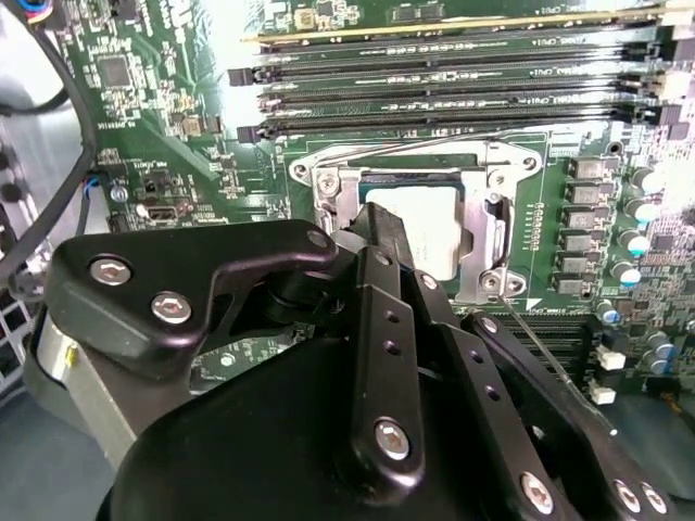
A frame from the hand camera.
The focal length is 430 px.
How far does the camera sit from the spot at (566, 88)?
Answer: The camera is 157 mm from the spot at (566, 88).
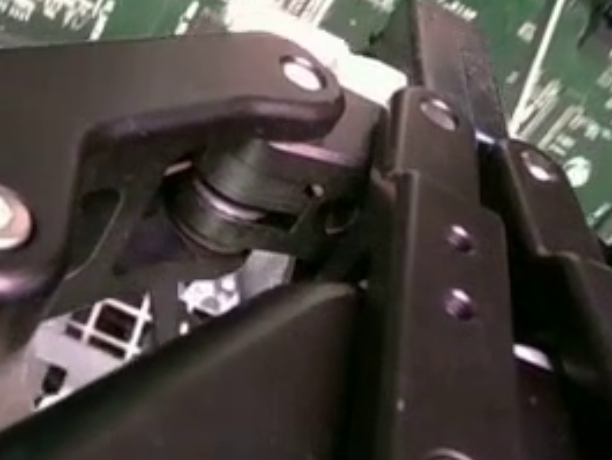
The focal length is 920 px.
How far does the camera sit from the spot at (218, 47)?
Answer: The camera is 109 mm from the spot at (218, 47).
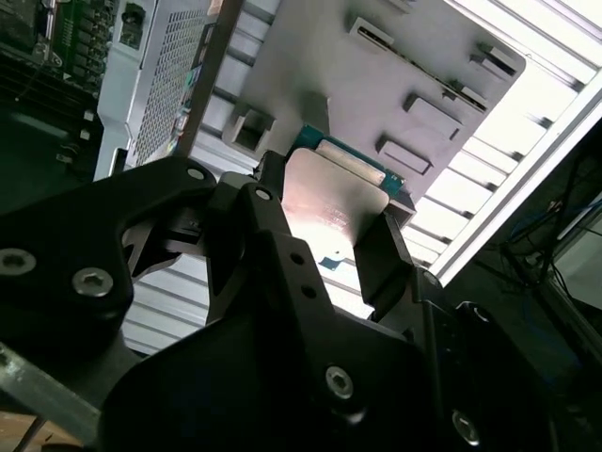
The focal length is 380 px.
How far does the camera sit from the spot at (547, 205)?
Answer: The camera is 1349 mm from the spot at (547, 205).
